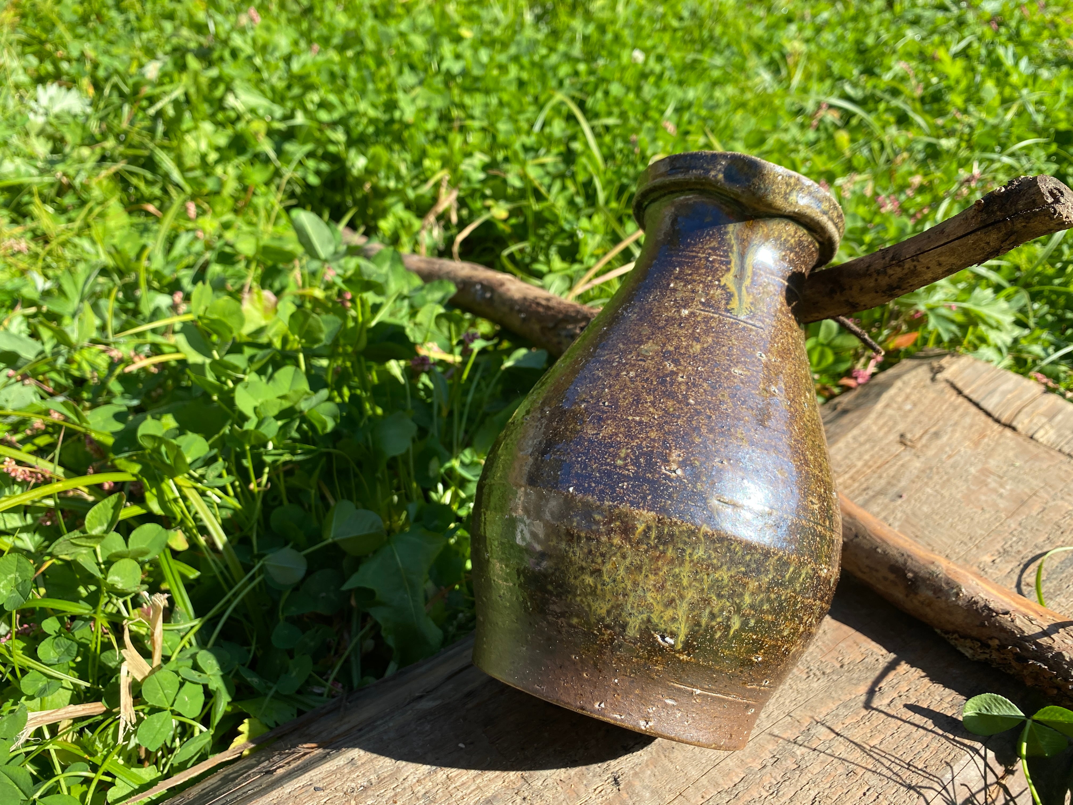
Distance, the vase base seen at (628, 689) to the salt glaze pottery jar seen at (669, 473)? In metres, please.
Somewhere around 0.060m.

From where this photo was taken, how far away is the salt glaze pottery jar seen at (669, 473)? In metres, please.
0.300m.

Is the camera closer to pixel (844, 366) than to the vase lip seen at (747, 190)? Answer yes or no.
no

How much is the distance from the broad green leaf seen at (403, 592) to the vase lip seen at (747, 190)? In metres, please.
It's about 0.182m.

